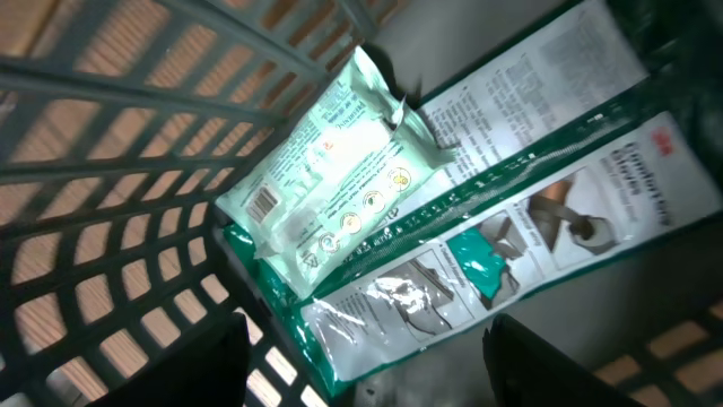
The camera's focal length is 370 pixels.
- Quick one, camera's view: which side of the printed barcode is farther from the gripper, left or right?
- left
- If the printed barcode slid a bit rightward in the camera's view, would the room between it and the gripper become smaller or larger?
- smaller
